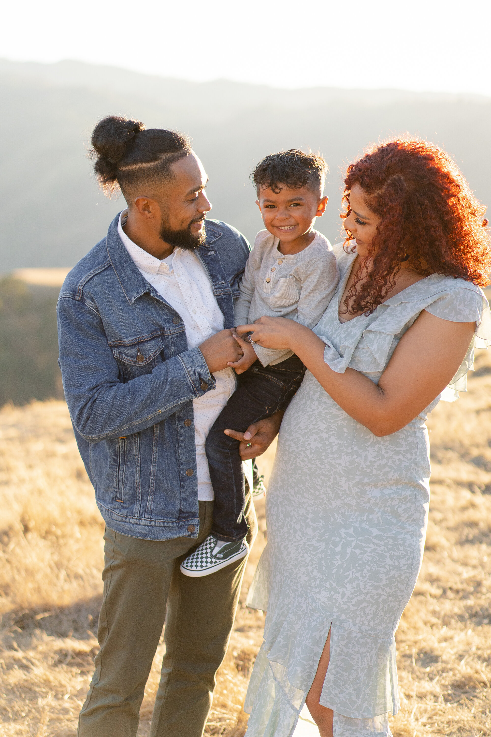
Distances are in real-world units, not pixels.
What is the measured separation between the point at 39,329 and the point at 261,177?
91.3 ft

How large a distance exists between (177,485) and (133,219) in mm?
952

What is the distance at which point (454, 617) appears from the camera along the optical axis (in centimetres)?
437

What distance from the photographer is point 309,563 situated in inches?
91.8

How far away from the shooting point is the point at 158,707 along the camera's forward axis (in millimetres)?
2742

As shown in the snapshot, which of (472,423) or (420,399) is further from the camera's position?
(472,423)

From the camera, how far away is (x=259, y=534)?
5.61 metres

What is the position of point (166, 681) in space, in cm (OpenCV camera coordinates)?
(-30, 118, 273)

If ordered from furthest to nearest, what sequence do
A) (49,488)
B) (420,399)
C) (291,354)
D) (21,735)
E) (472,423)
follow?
(472,423)
(49,488)
(21,735)
(291,354)
(420,399)

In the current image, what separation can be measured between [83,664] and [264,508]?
7.60ft

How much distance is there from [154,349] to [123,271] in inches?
11.4

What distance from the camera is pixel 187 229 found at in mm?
2529

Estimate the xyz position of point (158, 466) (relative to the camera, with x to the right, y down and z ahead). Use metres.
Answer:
(-0.30, 0.34, 2.48)

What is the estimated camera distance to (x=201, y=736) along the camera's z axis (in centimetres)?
278

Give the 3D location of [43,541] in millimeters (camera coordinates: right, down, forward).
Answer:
(-1505, 1280, 5334)

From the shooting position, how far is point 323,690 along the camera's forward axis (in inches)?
88.1

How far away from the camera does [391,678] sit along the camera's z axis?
2291 millimetres

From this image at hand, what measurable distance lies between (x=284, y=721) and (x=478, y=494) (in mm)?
4271

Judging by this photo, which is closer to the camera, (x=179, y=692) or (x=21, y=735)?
(x=179, y=692)

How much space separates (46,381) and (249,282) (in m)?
25.8

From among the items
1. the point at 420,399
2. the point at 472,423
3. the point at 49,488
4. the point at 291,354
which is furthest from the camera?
the point at 472,423

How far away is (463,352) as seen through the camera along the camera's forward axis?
7.09ft
